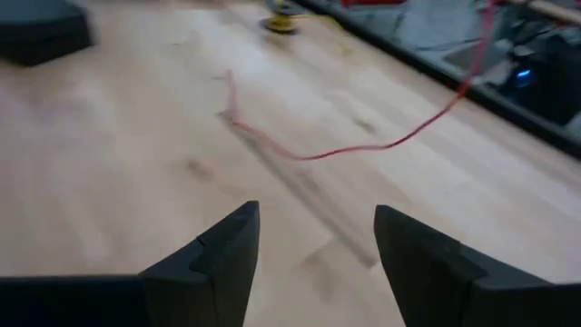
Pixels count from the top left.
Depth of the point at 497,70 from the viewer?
Roughly 2736 millimeters.
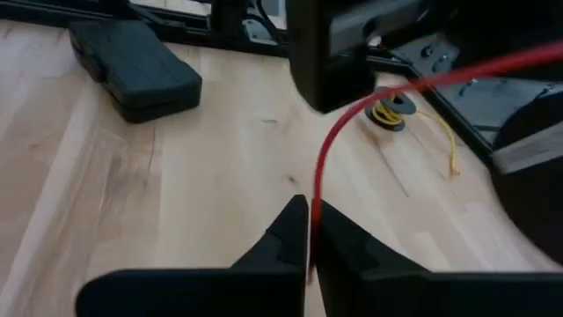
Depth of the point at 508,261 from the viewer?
Roughly 305 millimeters.
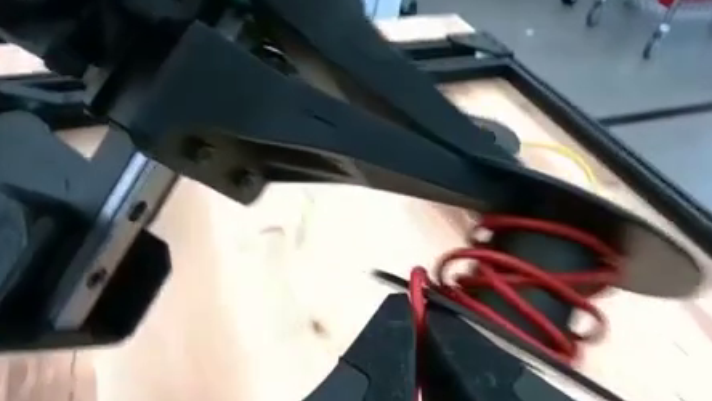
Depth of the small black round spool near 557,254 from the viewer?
Roughly 112 millimeters.
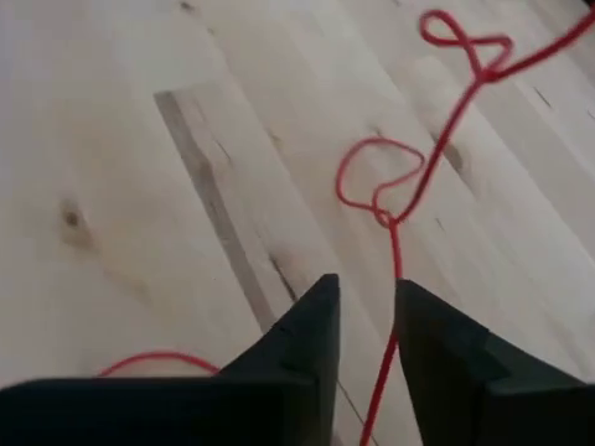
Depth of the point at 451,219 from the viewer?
Roughly 201 millimeters.
